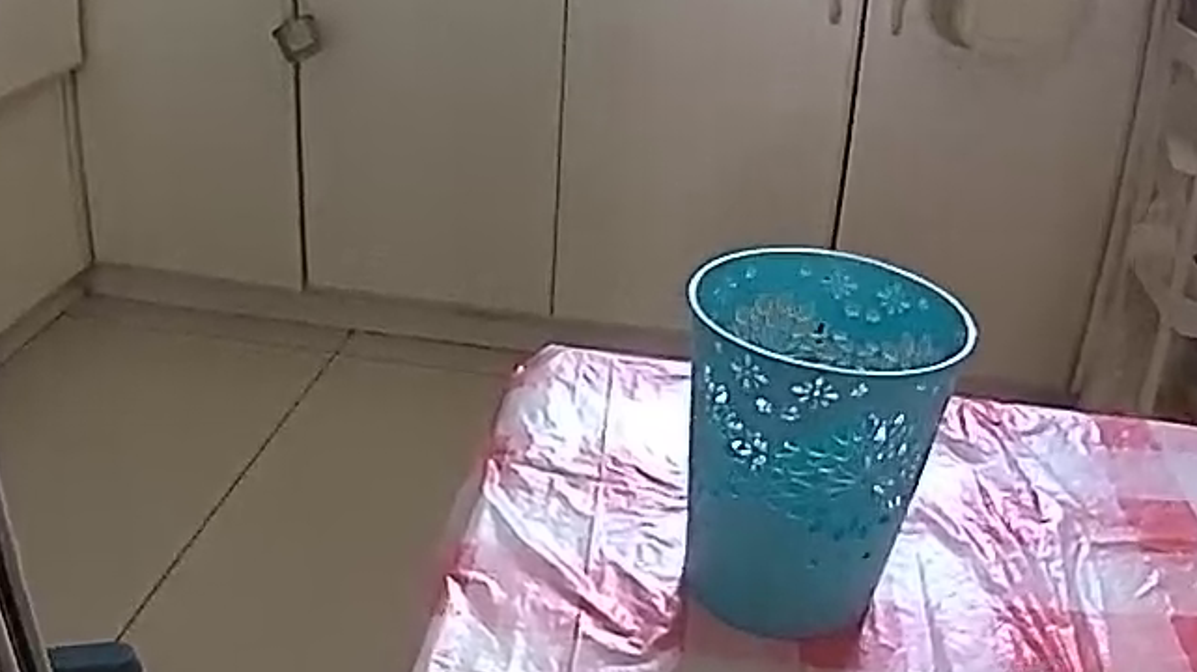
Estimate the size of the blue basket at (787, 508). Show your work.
True size ≈ 18.9 cm
Edges: (830, 632), (833, 253)
Size in pixels = √((833 - 830)² + (632 - 253)²) = 379 px
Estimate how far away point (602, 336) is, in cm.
160.3
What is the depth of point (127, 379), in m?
1.568
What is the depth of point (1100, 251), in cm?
134.5
